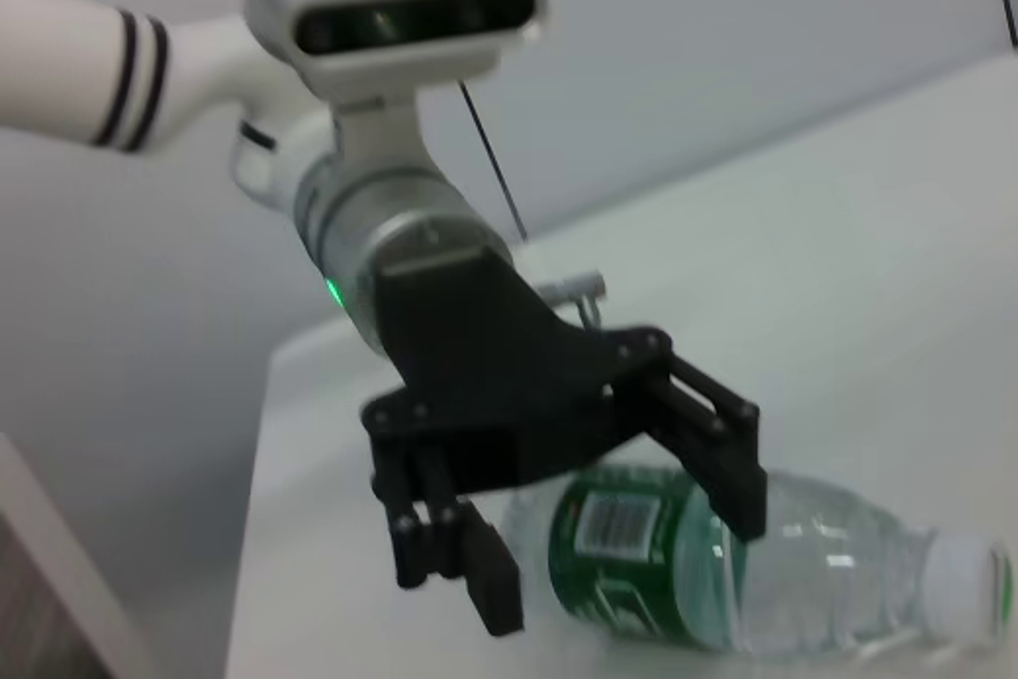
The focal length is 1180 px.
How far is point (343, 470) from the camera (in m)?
0.637
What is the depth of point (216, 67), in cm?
47.6
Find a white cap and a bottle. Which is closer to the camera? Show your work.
White cap: pixel (968, 578), depth ≈ 34.5 cm
Bottle: pixel (619, 548), depth ≈ 39.9 cm
Comparison: 34.5 < 39.9
Closer to the camera: white cap
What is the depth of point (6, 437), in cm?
86.3
